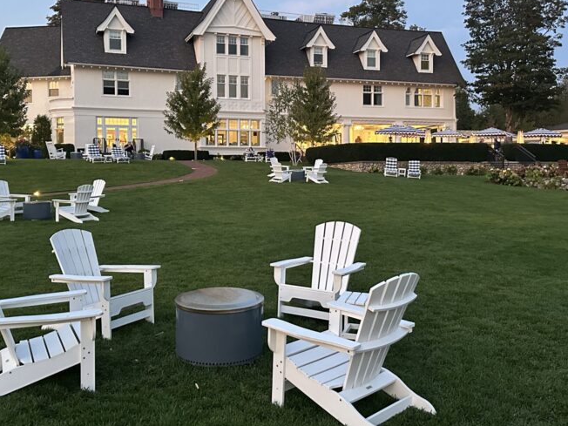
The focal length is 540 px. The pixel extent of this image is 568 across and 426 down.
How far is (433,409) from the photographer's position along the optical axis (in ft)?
12.1

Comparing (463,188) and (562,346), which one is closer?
(562,346)

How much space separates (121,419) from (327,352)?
149 centimetres

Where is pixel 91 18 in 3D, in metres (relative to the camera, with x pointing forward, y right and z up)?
(35.04, -12.67, 12.76)

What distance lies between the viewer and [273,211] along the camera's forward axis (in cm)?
1363

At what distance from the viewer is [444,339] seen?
5.03 m

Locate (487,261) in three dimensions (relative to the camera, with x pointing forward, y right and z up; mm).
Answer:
(8269, 3074, -735)

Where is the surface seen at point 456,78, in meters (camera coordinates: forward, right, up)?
(41.34, 13.19, 10.26)

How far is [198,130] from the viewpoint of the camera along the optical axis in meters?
28.9

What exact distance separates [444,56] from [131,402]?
1707 inches

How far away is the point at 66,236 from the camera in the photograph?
5.21 m

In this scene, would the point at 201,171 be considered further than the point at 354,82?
No

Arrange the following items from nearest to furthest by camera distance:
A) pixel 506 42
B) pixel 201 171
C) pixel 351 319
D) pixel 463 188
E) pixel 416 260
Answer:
pixel 351 319 → pixel 416 260 → pixel 463 188 → pixel 201 171 → pixel 506 42

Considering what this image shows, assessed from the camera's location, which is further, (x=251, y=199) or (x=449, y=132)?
(x=449, y=132)

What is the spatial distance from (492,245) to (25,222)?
962cm

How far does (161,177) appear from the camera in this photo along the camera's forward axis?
2166 cm

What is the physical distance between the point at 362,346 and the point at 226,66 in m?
34.7

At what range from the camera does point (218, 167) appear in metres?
25.4

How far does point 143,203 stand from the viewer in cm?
1481

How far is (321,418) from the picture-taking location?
361 centimetres

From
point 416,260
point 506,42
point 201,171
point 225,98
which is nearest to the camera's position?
point 416,260

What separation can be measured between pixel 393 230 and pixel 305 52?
30686 millimetres

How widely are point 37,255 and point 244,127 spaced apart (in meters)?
29.2
